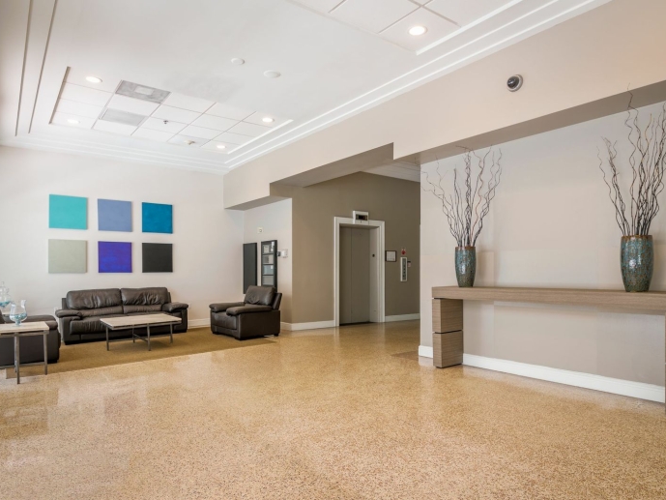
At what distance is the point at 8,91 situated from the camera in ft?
19.3

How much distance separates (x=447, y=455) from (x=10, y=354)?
5.33 meters

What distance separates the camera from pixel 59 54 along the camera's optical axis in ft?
16.4

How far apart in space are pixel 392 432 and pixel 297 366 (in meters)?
2.55

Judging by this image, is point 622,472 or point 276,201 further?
point 276,201

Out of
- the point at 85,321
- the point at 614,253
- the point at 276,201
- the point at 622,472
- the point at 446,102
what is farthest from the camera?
the point at 276,201

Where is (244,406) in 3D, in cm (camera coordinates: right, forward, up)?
(-81, 417, -142)

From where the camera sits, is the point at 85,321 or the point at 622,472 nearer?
the point at 622,472

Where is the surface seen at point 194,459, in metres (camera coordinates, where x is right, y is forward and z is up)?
(-0.91, 3.03, -1.39)

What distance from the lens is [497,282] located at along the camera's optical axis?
5516 millimetres

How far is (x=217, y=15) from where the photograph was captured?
4262 mm

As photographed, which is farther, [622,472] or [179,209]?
[179,209]

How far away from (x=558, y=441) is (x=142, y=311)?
7.49 m

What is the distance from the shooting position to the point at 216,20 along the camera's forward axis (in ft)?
14.3

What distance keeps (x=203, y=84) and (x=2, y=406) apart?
4125mm

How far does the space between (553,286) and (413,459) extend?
113 inches

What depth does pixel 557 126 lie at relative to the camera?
189 inches

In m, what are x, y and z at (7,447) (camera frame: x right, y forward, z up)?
(-2.32, 3.29, -1.40)

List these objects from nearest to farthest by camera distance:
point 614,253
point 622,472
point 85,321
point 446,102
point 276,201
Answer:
point 622,472
point 614,253
point 446,102
point 85,321
point 276,201

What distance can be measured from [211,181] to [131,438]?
7.63m

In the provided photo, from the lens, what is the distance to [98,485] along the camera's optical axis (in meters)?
2.69

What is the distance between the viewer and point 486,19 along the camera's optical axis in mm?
4367

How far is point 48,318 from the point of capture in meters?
7.39
